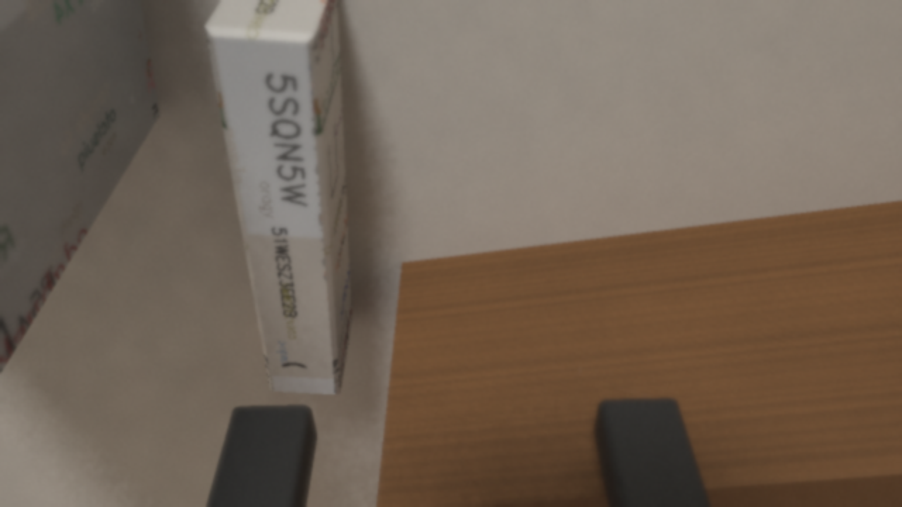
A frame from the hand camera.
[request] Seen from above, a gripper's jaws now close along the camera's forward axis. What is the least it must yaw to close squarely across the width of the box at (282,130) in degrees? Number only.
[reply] 86
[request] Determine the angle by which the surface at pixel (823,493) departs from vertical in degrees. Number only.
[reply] 90
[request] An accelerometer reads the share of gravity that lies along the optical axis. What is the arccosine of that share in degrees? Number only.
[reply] 42
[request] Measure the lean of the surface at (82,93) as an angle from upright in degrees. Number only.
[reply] 0
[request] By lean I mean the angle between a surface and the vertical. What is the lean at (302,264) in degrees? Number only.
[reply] 90
